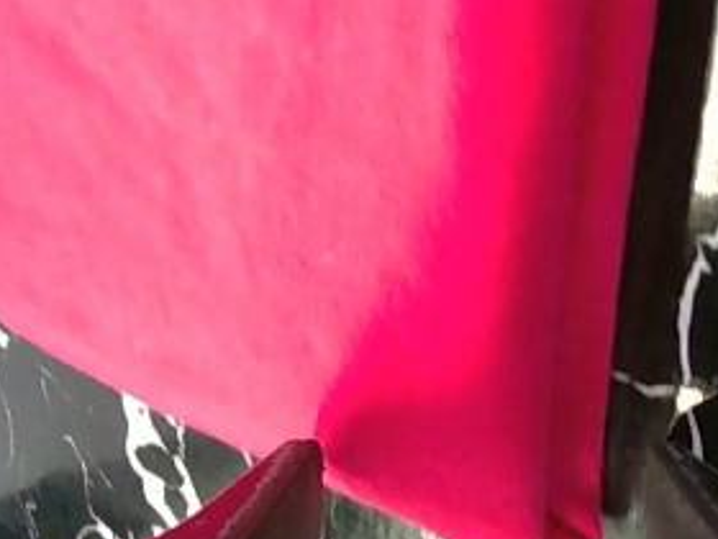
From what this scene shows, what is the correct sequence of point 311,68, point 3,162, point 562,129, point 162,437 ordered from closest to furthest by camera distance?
point 562,129, point 311,68, point 3,162, point 162,437

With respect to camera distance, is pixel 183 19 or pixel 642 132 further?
pixel 183 19

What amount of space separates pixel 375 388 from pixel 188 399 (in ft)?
0.16

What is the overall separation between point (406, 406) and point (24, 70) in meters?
0.10

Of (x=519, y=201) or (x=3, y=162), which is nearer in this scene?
(x=519, y=201)

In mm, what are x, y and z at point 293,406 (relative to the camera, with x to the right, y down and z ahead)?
(-10, 22, 163)

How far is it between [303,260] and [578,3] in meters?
0.06

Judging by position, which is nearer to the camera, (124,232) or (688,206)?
(688,206)

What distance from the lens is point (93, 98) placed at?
0.18m

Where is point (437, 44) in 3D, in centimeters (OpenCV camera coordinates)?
(1.0, -2.7, 12.1)

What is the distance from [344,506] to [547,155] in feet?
0.35

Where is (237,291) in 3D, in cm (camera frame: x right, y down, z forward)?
(-1.9, 0.4, 16.6)

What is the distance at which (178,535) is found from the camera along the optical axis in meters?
0.11

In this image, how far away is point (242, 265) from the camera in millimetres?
163

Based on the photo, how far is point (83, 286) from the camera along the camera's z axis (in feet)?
0.65

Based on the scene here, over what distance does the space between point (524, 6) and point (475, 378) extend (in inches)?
1.91

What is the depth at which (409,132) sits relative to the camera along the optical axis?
0.13 m

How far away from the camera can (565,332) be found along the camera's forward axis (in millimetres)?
131

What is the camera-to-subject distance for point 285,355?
0.528 ft

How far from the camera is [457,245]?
0.423 feet

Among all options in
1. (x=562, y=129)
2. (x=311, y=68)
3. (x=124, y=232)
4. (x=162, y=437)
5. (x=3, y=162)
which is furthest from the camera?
(x=162, y=437)

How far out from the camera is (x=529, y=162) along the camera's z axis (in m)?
0.12

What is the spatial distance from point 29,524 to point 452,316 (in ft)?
0.70
